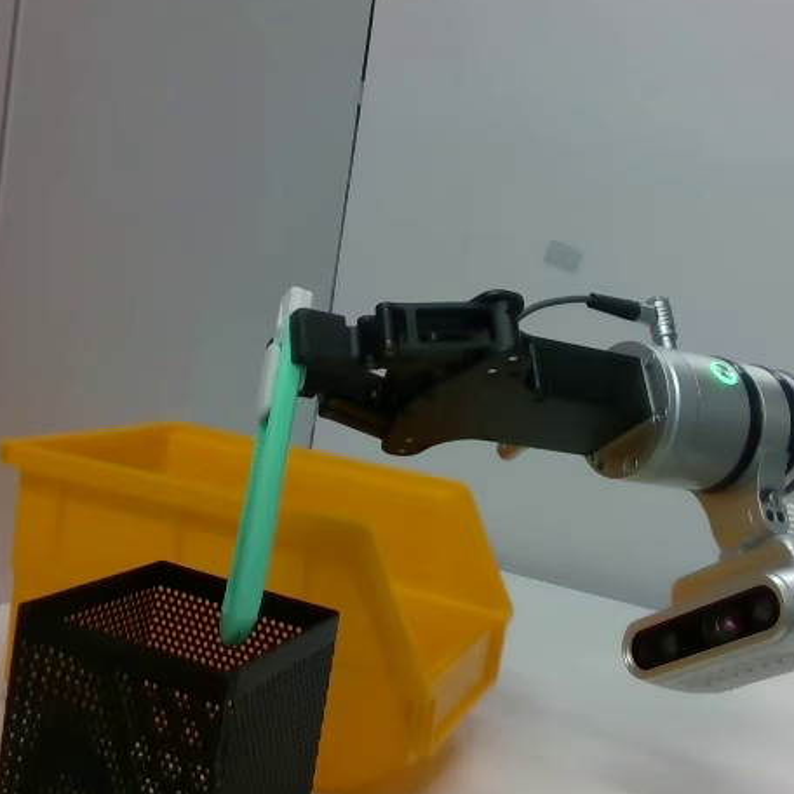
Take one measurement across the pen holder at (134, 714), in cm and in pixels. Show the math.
Actual size ~ 9.5 cm
Opposite edges: (9, 686), (326, 686)
Size in the image = 326 - 9 = 317 px
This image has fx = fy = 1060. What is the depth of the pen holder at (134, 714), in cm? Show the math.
Depth = focal length * actual size / size in the image = 1060 * 9.5 / 317 = 31.8 cm
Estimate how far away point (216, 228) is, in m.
0.76
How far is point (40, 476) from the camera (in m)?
0.48
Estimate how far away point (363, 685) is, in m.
0.43
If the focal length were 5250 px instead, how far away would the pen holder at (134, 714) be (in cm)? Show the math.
Depth = focal length * actual size / size in the image = 5250 * 9.5 / 317 = 157.3 cm
